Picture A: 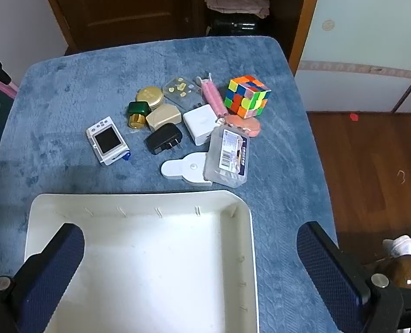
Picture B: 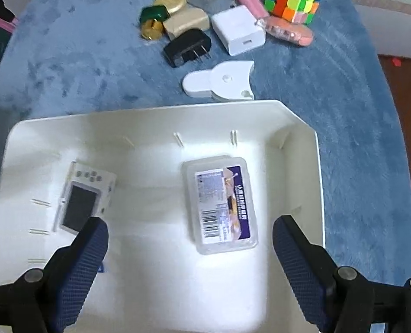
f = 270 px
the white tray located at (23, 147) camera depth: 10.2 in
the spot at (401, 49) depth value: 37.0 in
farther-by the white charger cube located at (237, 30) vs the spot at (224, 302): 1.9 in
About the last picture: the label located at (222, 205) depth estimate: 9.8 in
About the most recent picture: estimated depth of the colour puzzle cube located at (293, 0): 11.1 in
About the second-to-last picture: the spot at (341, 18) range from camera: 29.9 in
